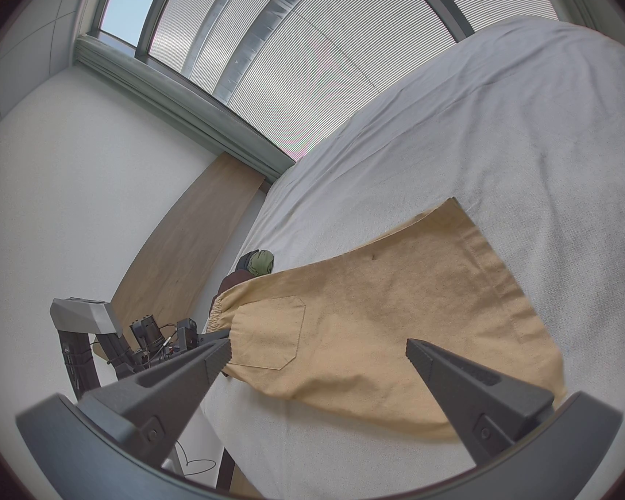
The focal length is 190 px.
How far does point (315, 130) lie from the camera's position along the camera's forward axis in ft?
3.758

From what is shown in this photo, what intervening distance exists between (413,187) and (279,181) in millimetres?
1152

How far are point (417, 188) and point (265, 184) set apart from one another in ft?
4.398

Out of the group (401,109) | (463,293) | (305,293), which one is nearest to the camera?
(463,293)

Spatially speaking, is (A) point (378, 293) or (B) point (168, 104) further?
(B) point (168, 104)

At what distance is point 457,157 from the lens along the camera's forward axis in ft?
0.770

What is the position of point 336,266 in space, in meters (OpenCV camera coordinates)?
(0.037, 0.026, 0.292)

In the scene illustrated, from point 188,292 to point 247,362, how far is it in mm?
808

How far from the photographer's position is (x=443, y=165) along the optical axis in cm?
25.4

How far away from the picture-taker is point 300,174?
97.0cm

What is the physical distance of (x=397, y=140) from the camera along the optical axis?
402mm

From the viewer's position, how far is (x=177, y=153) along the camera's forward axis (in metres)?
1.094

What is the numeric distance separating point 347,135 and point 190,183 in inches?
41.26

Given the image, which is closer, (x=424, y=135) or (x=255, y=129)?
(x=424, y=135)

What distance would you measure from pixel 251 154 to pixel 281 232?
921 mm

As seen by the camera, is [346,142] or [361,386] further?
[346,142]

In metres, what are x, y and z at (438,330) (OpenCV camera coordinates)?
(0.118, 0.076, 0.149)

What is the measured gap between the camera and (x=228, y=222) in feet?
3.733

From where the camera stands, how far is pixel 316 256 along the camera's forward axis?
420 millimetres

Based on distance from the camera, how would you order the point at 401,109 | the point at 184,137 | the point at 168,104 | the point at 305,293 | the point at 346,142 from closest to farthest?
the point at 305,293 → the point at 401,109 → the point at 346,142 → the point at 168,104 → the point at 184,137

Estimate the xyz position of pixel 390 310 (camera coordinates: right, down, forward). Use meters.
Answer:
(0.090, 0.070, 0.204)

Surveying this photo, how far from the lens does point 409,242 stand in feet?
0.755

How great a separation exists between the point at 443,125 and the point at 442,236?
0.283m
